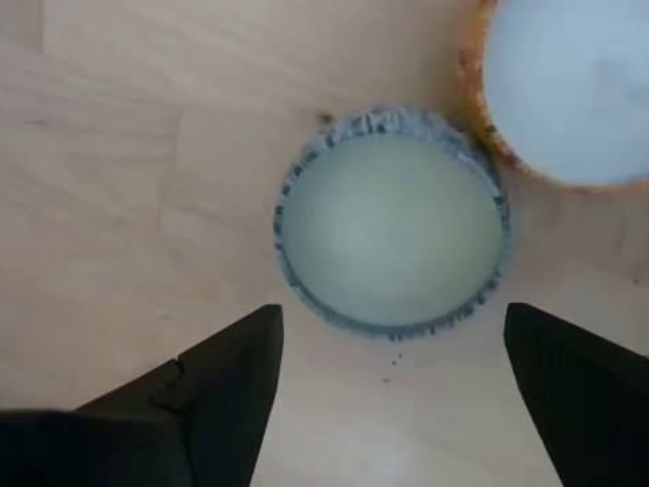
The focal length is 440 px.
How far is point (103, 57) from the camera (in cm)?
13.5
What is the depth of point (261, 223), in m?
0.152
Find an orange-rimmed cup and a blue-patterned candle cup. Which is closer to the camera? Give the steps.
Orange-rimmed cup: at (619, 83), depth ≈ 9.1 cm
Blue-patterned candle cup: at (392, 222), depth ≈ 11.2 cm
Comparison: 9.1 < 11.2
Answer: orange-rimmed cup
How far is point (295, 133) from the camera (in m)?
0.137
